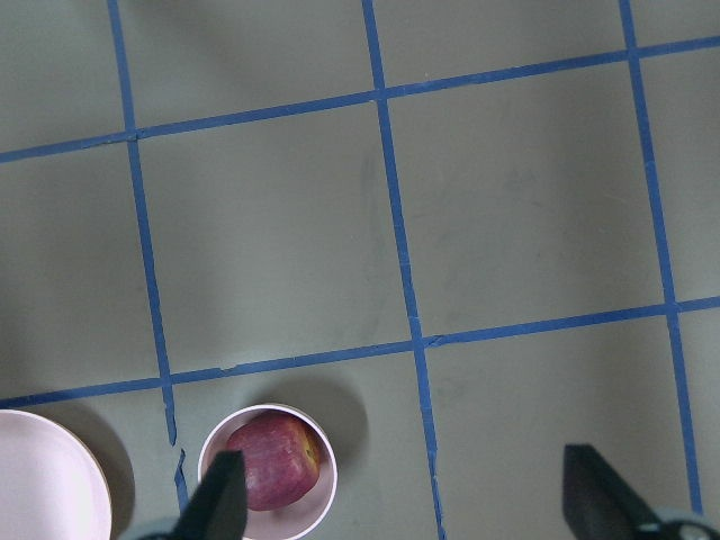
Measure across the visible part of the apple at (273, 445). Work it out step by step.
Real span ≈ 7.7 cm
Edges: (262, 414), (293, 501)
Apparent span = √((293 − 262)² + (501 − 414)²) = 92 px
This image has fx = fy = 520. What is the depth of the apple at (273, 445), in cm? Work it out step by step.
Depth = focal length × real span ÷ apparent span = 520 × 7.7 ÷ 92 = 43.5 cm
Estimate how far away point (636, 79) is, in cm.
48.4
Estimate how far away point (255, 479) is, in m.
0.436
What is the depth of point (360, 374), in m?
0.498
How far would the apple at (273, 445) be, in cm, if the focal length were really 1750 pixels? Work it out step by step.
Depth = focal length × real span ÷ apparent span = 1750 × 7.7 ÷ 92 = 146.5 cm
